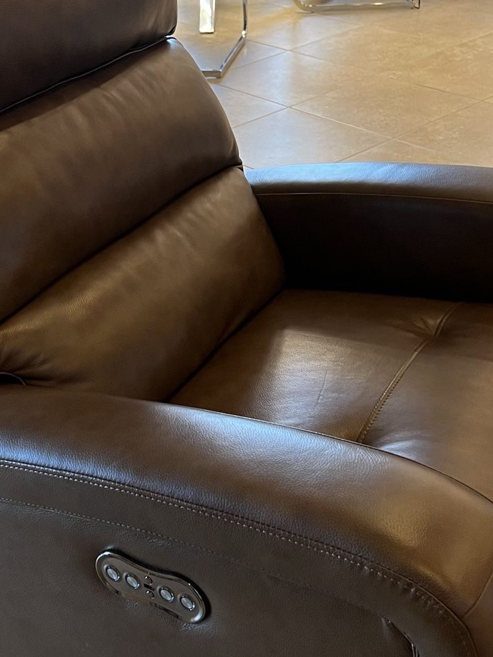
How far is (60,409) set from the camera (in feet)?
3.35

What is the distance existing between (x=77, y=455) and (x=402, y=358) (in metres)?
0.55

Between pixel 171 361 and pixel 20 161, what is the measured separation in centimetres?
31

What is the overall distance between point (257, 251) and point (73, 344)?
0.41 metres

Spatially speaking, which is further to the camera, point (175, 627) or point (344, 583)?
point (175, 627)

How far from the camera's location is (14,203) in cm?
118

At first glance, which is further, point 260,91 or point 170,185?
point 260,91

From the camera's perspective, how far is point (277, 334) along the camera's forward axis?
1.44m

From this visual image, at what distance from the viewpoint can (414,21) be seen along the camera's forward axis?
4249 millimetres

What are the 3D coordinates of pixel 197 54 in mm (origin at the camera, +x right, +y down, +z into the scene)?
(-190, -1064, 3947)

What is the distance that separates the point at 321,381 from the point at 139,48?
1.82ft

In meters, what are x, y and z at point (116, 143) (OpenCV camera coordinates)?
(-0.17, -0.24, 1.33)

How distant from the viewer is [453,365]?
1.31 m

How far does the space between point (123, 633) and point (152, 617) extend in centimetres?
5

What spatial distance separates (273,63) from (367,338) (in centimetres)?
264

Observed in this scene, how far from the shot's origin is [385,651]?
869 mm

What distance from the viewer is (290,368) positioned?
135 centimetres

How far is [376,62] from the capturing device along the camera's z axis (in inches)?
150

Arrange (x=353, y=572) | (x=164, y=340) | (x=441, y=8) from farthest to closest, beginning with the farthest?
(x=441, y=8) → (x=164, y=340) → (x=353, y=572)

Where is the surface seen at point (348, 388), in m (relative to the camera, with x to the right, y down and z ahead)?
(0.13, 0.08, 1.29)

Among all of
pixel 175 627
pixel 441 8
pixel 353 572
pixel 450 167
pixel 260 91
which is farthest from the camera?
pixel 441 8

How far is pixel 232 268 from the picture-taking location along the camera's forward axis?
146 centimetres

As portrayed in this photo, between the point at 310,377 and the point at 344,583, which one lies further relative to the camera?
the point at 310,377
